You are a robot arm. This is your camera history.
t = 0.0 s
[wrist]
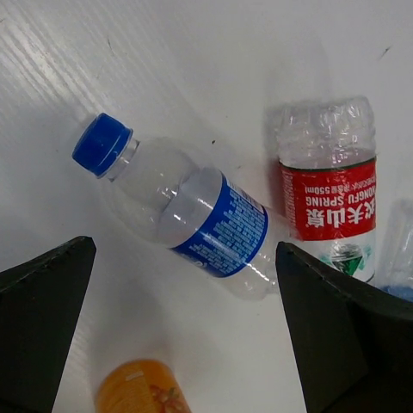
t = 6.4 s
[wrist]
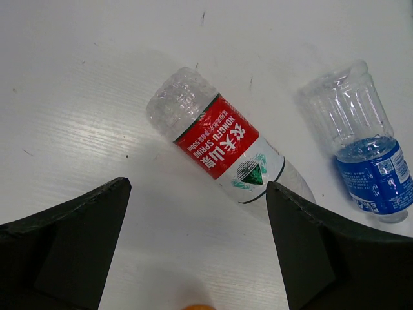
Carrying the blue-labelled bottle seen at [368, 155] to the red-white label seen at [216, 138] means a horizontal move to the left in the frame.
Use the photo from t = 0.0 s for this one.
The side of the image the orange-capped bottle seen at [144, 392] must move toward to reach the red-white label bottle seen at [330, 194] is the right.
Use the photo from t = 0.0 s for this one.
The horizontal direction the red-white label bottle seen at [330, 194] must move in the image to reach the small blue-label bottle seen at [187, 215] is left.
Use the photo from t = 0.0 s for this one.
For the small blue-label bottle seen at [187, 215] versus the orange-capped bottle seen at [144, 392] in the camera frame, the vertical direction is up.
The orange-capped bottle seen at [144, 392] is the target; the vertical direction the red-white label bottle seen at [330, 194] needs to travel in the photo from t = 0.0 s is down.
